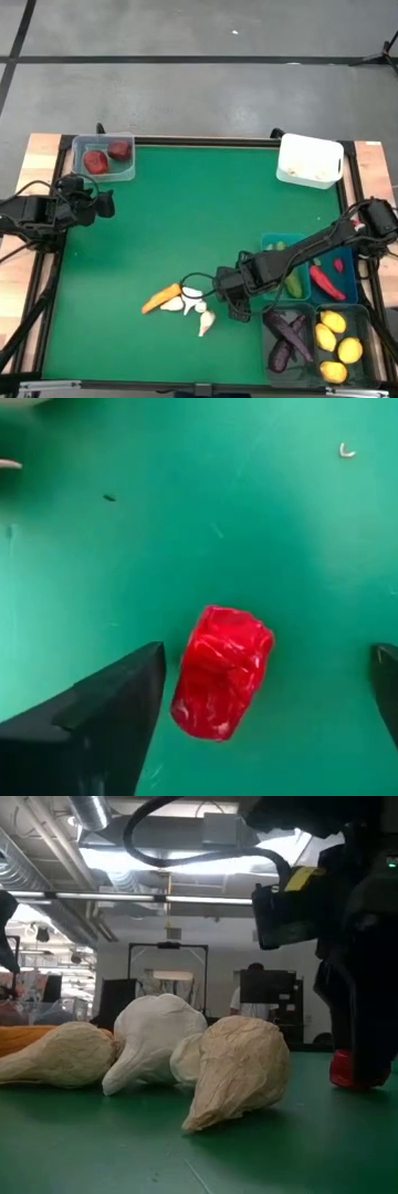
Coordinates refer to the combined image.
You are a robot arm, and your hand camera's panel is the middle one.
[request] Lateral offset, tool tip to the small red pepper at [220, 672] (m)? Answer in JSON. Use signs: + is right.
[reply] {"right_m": -0.013}
